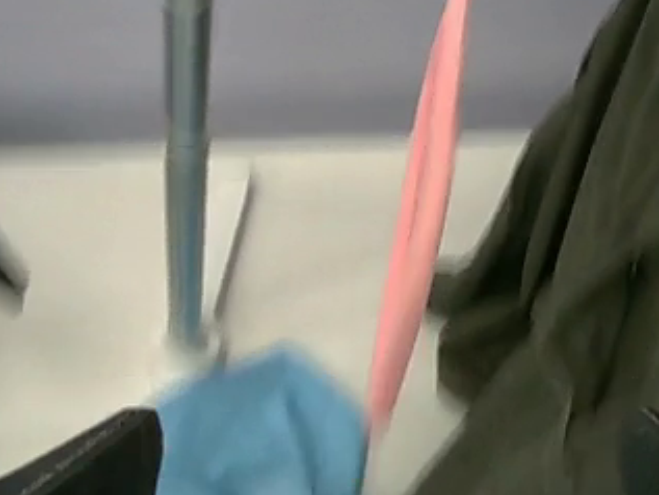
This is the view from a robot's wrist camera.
Work out how far the spot at x=98, y=377 is from the spot at x=296, y=192. In cm, please.
Straight line: 24.0cm.
Does the spot at x=587, y=456 fall at a range of less than 20cm from the camera? True or false?
False.
Can you tell if the spot at x=98, y=377 is closer to the camera than the spot at x=296, y=192? True or false?
True.
Which would the camera see as farther away: the spot at x=362, y=477 or the spot at x=558, y=410?
The spot at x=362, y=477 is farther.
